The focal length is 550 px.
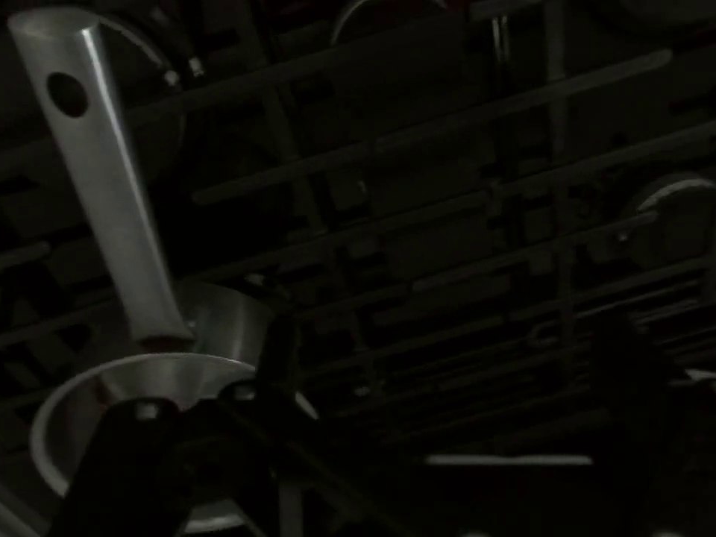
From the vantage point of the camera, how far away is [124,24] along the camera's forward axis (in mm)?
283

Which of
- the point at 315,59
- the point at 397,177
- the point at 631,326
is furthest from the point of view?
the point at 397,177

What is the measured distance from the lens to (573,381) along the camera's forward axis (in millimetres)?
452

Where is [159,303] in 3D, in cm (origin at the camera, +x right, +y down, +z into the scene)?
(-8.7, 1.5, 23.7)

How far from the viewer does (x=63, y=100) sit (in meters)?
0.165

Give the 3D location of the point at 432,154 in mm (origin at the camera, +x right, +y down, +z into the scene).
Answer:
(47, -71, 346)

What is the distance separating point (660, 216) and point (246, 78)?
306mm

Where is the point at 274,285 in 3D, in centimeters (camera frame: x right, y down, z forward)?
(-5.9, 1.2, 38.2)

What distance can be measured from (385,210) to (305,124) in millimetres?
79

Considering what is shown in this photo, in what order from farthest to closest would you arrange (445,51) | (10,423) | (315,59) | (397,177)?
(10,423) > (397,177) > (445,51) > (315,59)

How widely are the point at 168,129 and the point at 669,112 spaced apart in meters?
0.313

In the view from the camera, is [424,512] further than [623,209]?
No

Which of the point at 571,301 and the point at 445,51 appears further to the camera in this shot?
the point at 571,301

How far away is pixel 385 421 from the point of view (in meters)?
0.442

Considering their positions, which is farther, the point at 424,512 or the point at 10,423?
the point at 10,423

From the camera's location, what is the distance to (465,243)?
15.11 inches

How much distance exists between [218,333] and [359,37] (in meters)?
0.165

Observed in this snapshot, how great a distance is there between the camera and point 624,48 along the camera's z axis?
1.081 ft

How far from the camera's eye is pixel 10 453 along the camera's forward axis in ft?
1.417

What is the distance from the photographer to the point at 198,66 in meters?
0.303

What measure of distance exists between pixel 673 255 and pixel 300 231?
282 mm

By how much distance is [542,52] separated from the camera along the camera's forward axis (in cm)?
28.8
